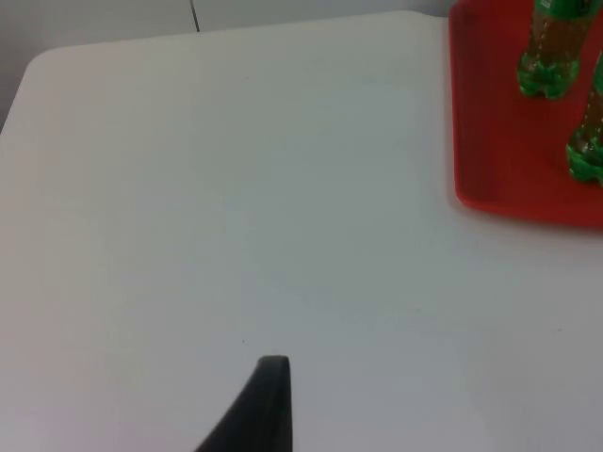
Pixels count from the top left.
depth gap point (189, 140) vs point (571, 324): 0.167 m
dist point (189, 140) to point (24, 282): 0.212 m
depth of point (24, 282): 0.503 m
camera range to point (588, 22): 0.540 m
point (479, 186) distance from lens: 0.532 m
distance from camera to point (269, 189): 0.554 m
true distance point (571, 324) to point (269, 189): 0.284 m
